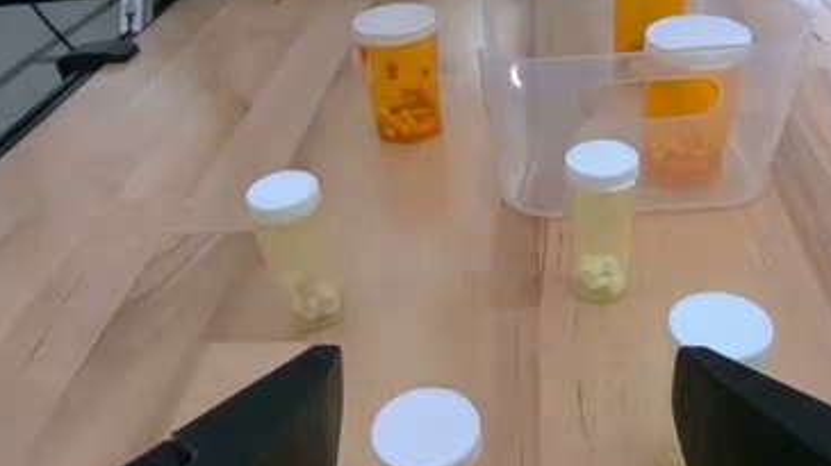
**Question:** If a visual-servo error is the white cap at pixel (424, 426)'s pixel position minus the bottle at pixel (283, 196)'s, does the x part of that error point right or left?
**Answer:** right

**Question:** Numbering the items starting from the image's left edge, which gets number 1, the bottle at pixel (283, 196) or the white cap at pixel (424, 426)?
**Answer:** the bottle

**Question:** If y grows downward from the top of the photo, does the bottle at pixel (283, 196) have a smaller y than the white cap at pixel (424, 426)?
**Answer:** yes

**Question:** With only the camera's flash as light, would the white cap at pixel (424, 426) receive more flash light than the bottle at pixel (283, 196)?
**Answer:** yes

